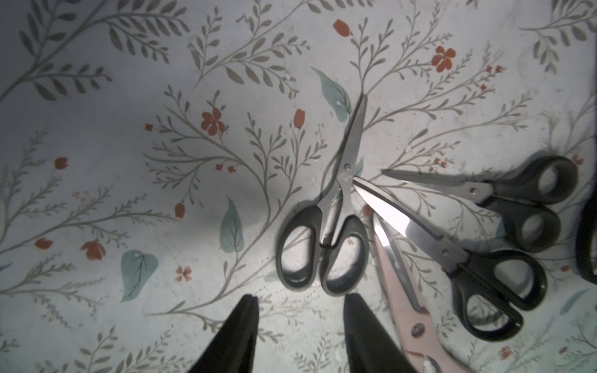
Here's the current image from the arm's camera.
Operator: how to center the jaws on the dark blue-handled scissors at (313, 216)? left or right, up or down, how much
Robot: Right 0.9cm, up 1.5cm
Operator: Give the along-axis distance from the fingertip plane to the dark blue-handled scissors at (313, 216).
Robot: 4.3cm
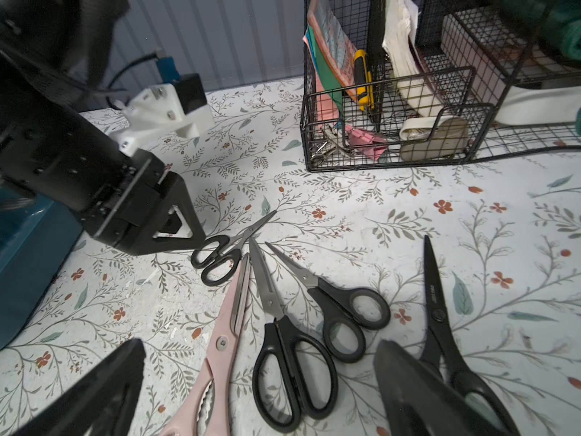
Operator: how to center the jaws on the pink scissors at (218, 364)? left or right, up or down, how much
Robot: Left 4.0cm, down 12.3cm
Operator: Give the along-axis distance from the fingertip plane to the pink scissors at (218, 364).
Robot: 7.7cm
